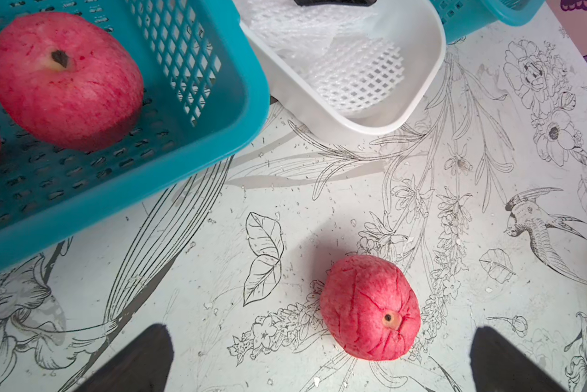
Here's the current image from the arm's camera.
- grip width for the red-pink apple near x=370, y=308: 70 mm
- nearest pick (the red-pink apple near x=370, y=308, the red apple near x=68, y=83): The red apple
